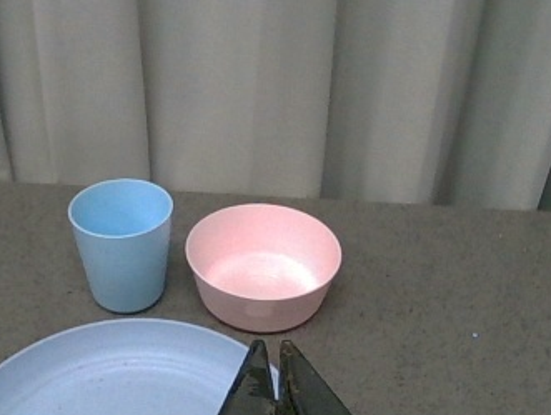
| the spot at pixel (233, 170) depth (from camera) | 26 inches. |
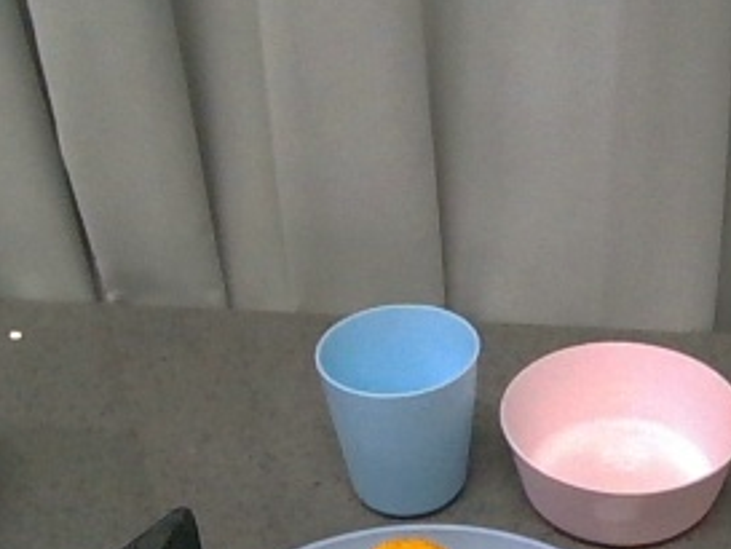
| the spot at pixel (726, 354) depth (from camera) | 25 inches. |
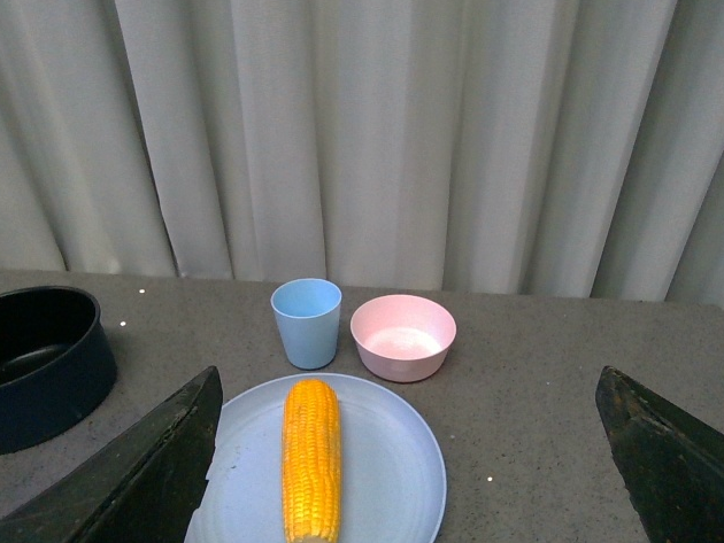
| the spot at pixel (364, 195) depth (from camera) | 24 inches. |
